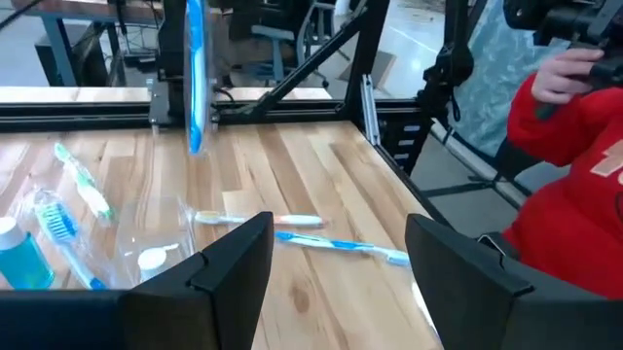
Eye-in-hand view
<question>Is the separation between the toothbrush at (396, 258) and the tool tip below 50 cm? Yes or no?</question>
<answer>Yes.</answer>
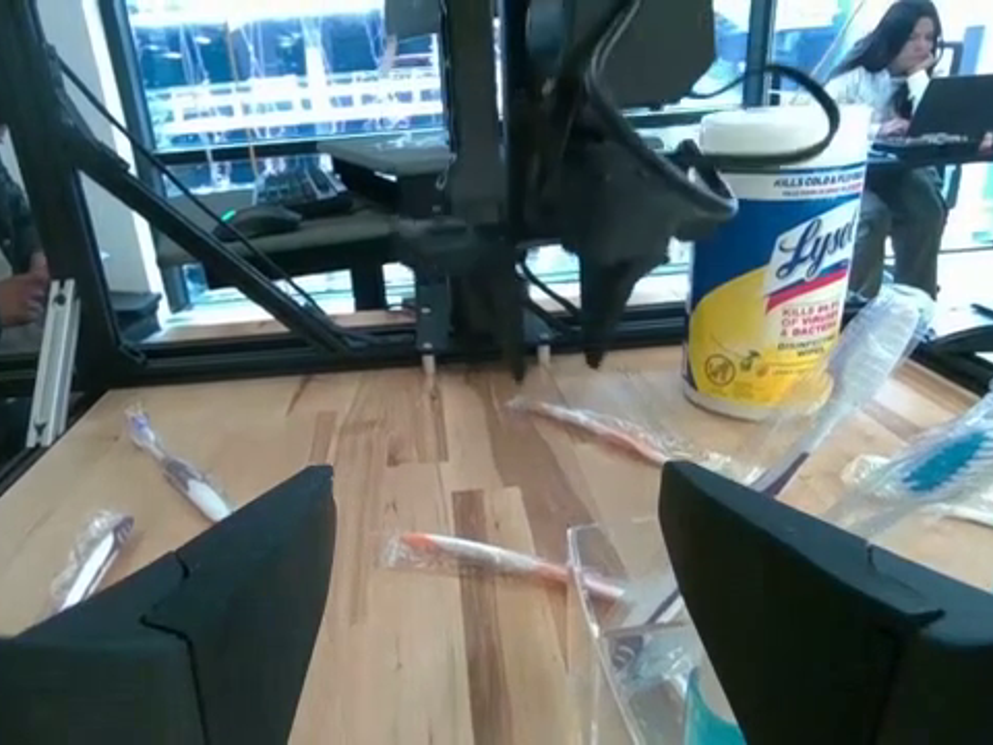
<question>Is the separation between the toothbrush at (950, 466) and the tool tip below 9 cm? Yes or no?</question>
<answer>No.</answer>
